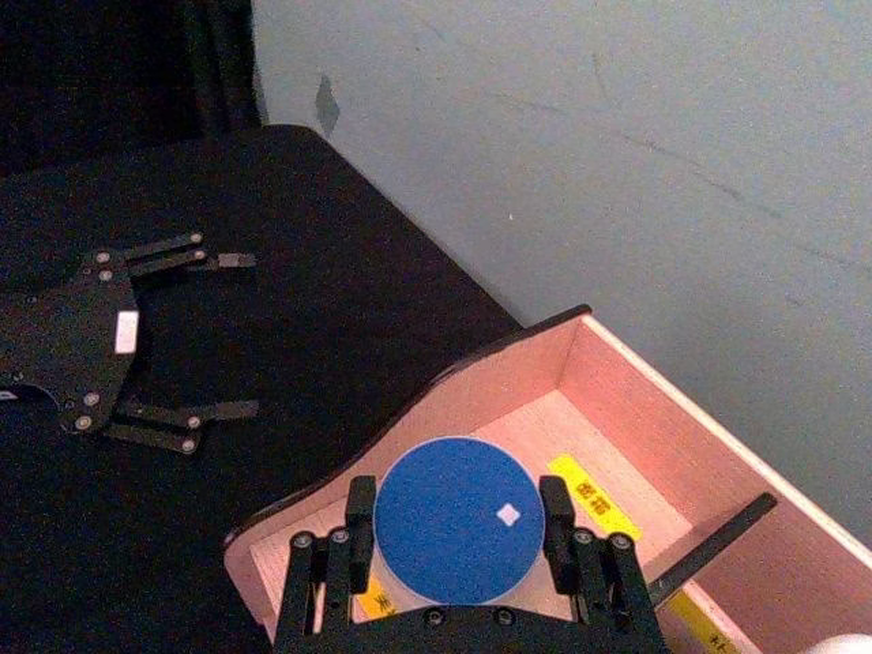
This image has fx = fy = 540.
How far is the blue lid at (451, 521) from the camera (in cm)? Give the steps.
Physical size ~ 4.7 cm
Endpoints: (375, 521), (544, 521)
Size in the image = 544 - 375 = 169 px
Distance from the camera = focal length * physical size / size in the image = 540 * 4.7 / 169 = 15.0 cm
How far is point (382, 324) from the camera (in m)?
0.445
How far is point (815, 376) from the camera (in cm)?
26.7
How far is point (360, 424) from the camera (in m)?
0.371
